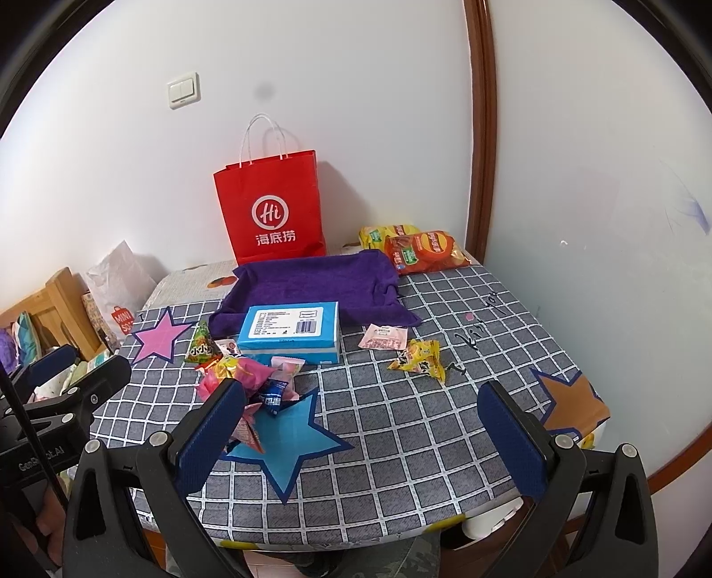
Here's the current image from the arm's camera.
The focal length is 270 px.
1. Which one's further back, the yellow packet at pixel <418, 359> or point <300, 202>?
point <300, 202>
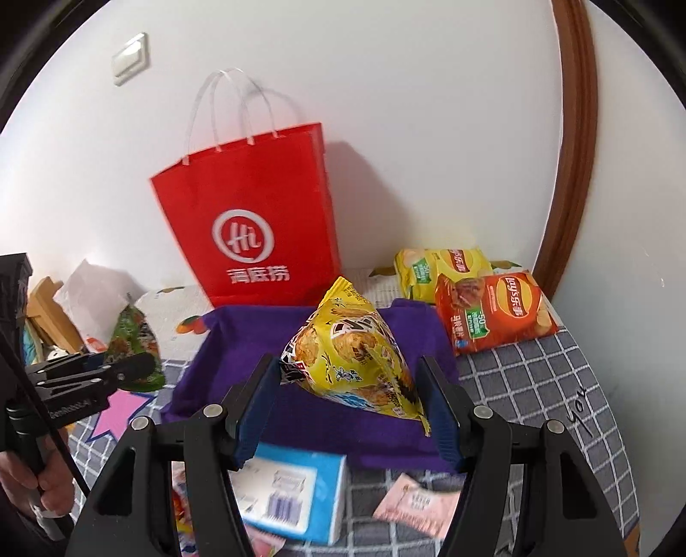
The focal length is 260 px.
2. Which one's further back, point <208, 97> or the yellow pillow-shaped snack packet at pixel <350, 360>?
point <208, 97>
